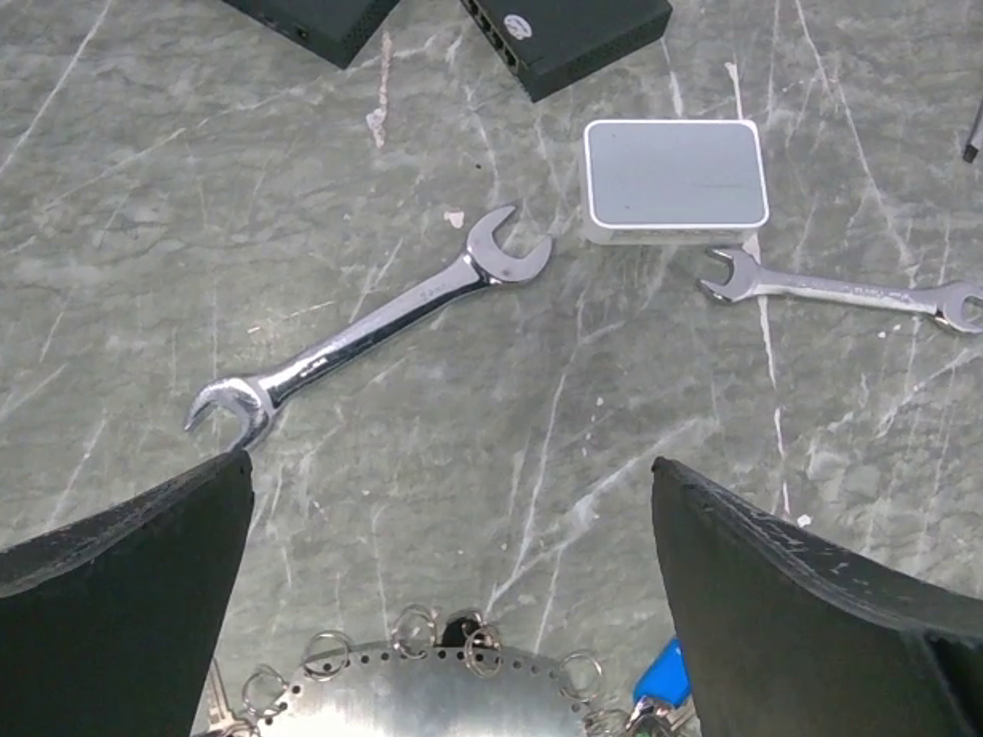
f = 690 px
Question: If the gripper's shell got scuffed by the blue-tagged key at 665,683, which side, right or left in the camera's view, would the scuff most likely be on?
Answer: right

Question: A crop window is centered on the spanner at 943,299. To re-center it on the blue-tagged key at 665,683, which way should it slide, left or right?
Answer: left

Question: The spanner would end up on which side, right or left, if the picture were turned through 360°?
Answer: right

